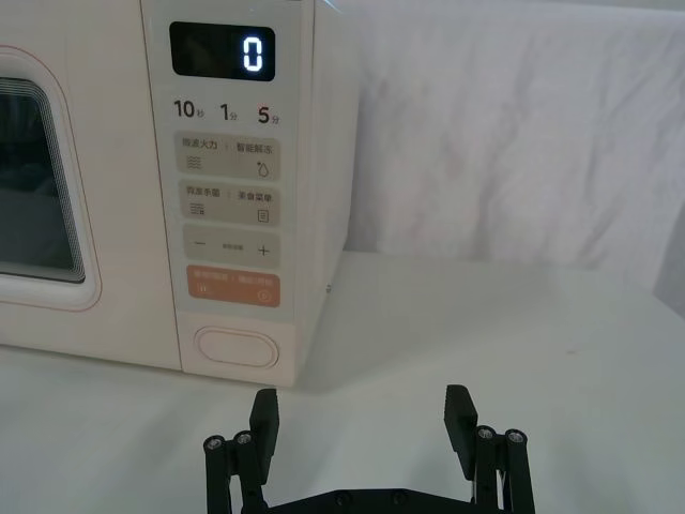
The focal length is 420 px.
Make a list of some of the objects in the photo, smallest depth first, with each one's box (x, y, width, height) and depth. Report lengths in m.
white microwave oven: [0, 0, 359, 384], 0.233 m
white curtain: [342, 0, 343, 316], 0.538 m

